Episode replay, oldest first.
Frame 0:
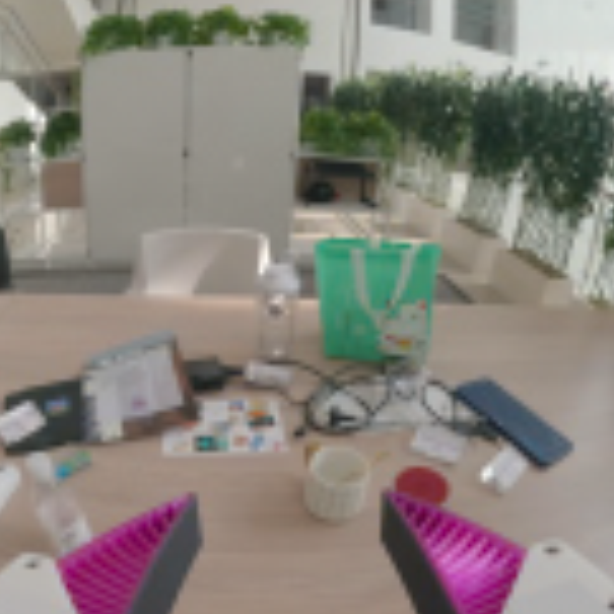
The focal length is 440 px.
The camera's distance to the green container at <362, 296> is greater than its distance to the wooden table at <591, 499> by 0.31 m.
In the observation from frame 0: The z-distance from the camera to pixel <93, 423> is 0.69 m.
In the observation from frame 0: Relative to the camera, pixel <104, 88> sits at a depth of 2.55 m.
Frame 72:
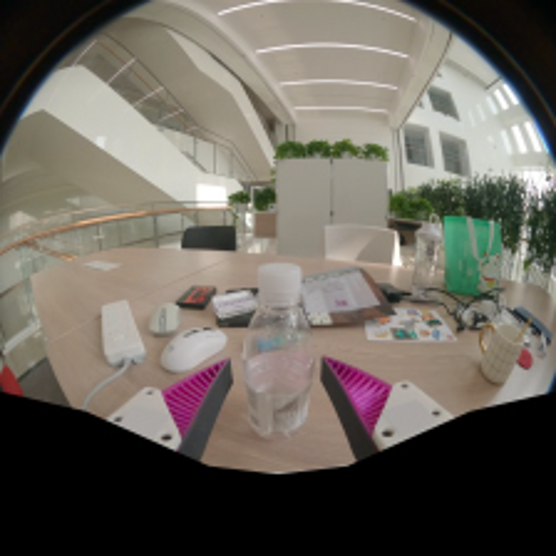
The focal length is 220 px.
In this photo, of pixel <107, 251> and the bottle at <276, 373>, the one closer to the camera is the bottle at <276, 373>.
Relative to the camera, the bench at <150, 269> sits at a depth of 0.81 m.
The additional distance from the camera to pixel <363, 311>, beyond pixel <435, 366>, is 0.17 m.
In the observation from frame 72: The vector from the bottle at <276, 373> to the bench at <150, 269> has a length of 0.87 m.
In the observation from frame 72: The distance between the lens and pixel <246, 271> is 0.77 m.
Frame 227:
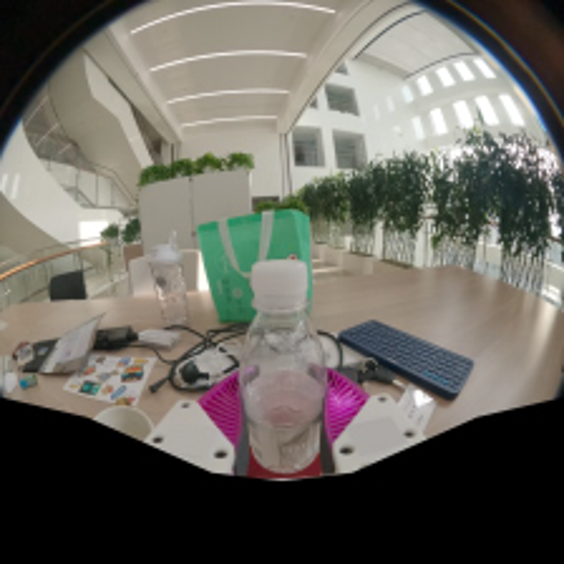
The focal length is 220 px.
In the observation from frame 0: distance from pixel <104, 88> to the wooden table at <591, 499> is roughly 3.28 m
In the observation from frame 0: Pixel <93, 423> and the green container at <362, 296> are 0.58 m apart.
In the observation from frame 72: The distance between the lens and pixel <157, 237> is 4.30 m.
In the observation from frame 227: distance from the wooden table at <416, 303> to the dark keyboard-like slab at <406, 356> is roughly 0.32 m
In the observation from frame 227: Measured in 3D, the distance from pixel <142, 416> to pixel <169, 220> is 2.84 m.
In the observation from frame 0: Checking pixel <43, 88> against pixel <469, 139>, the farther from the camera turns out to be pixel <43, 88>.
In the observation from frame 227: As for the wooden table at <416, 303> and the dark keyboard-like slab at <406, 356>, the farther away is the wooden table.
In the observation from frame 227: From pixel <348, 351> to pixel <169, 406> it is 0.32 m.
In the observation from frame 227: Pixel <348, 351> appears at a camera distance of 0.38 m.
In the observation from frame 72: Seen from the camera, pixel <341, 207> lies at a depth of 2.70 m.
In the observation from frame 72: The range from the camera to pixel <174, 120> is 4.09 m.
